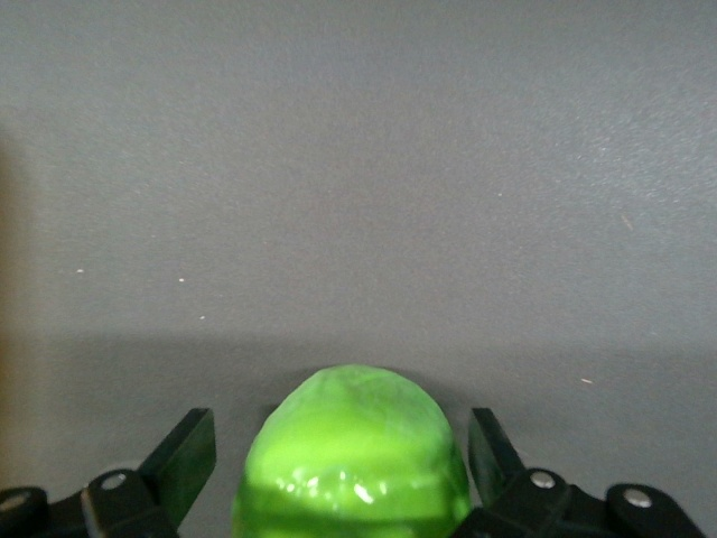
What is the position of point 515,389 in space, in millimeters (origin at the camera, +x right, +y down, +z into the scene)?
(61, 47, 169)

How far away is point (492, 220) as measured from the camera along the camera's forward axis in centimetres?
17.0

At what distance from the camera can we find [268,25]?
0.173 m

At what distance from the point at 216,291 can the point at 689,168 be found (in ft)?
0.633

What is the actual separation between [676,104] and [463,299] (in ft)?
0.373

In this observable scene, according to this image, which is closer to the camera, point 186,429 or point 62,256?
point 186,429

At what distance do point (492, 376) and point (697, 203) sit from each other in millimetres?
105

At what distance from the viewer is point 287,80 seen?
17.3 cm

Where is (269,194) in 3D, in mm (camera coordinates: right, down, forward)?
(-37, -30, 172)

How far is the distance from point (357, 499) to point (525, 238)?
0.375 feet

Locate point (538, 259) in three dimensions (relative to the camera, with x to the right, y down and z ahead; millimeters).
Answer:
(69, -4, 170)

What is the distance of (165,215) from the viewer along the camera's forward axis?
17.3 centimetres

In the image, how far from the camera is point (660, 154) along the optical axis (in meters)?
0.169

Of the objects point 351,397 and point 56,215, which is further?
point 56,215

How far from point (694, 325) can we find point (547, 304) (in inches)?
2.28

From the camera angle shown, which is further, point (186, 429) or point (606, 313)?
point (606, 313)

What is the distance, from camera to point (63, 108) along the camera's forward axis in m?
0.175

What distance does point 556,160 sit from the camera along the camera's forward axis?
0.170 meters

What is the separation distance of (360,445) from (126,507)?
0.056 meters

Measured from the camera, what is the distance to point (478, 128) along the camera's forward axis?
0.171 m

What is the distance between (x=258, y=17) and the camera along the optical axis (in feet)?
0.569
